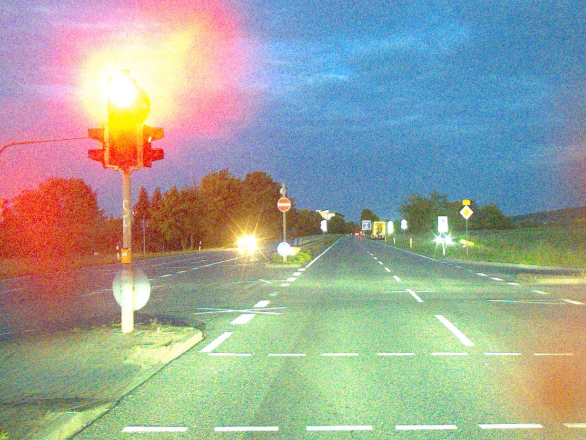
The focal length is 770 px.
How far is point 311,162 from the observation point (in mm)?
35141

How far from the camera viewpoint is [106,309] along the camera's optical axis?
1661 centimetres

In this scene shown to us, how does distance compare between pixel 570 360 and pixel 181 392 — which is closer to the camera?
pixel 181 392

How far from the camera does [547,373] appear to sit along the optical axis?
27.3 ft

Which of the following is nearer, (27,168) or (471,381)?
(471,381)

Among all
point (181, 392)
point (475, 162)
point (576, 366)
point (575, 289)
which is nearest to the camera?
point (181, 392)

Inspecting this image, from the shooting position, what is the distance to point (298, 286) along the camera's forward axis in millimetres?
22466

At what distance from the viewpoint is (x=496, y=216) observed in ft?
147

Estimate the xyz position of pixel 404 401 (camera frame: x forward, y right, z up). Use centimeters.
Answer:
(701, 103, -159)

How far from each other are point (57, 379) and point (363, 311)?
804cm

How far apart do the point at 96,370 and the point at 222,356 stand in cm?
161

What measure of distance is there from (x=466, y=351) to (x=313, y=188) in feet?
82.9

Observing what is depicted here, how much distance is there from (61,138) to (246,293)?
62.7 feet

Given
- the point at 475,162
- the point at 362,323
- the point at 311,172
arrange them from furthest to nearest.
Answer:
1. the point at 475,162
2. the point at 311,172
3. the point at 362,323

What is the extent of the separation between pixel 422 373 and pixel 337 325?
15.1 ft

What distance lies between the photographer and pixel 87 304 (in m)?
18.1

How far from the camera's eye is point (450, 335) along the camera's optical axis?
11.5 m

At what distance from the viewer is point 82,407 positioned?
6547mm

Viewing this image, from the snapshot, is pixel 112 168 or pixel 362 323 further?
pixel 362 323

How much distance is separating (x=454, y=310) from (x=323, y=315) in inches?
112

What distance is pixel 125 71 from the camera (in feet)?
35.5

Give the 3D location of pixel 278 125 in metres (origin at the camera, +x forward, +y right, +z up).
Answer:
(35.07, -0.65, 4.06)

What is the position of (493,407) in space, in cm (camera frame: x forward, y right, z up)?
(674, 179, -160)
